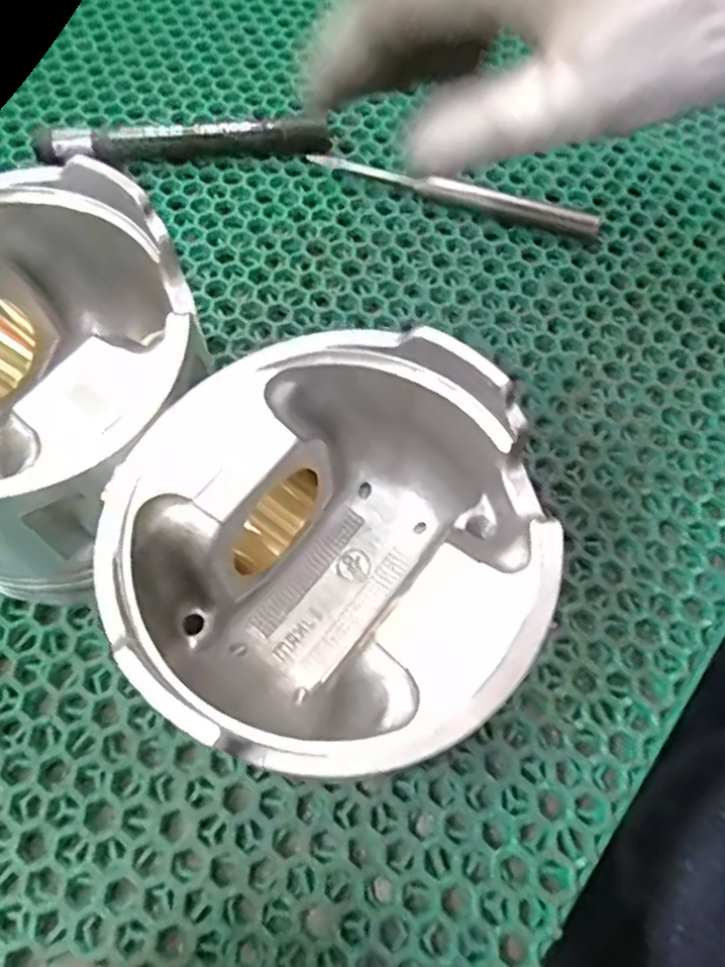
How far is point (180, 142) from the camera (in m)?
0.335
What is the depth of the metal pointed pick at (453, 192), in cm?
33.6
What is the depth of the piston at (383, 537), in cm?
20.4
